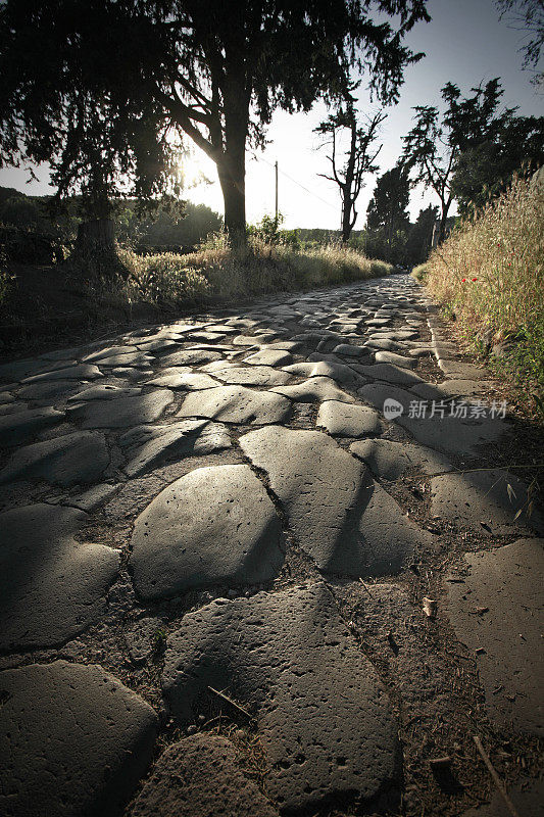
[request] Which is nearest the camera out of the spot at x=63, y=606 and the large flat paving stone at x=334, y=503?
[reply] the spot at x=63, y=606
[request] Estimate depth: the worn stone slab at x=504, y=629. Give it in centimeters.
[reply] 102.8cm
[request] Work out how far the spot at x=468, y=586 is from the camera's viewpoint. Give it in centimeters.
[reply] 110.2cm
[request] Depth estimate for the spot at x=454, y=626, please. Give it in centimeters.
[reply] 104.1cm
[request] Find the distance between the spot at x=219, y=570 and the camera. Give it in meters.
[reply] 1.116m
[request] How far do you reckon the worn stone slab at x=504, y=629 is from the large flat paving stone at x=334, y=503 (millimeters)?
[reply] 537mm
